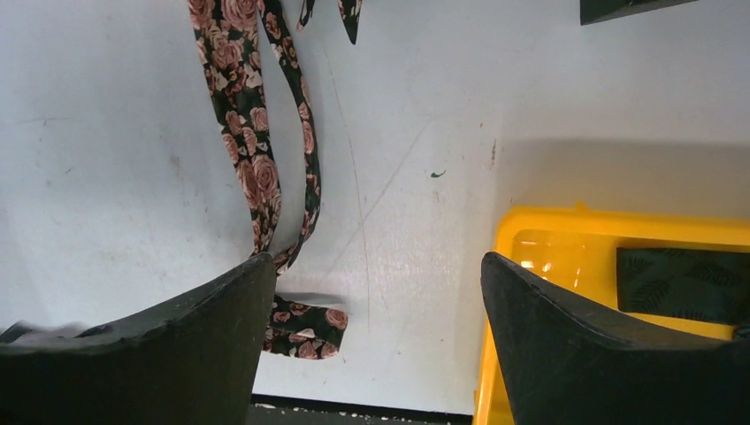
How far does the hand have to reach forward to get level with the yellow tray located at (558,241)?
1) 5.8 cm
2) 27.2 cm
3) 9.7 cm
4) 16.2 cm
Answer:
3
Under 60 cm from my fingertips to the fabric located at (683,283)?
1) No
2) Yes
Answer:
2
Is the gripper currently to the right of the yellow tray located at (558,241), so that it must move left?
1) Yes
2) No
Answer:
2
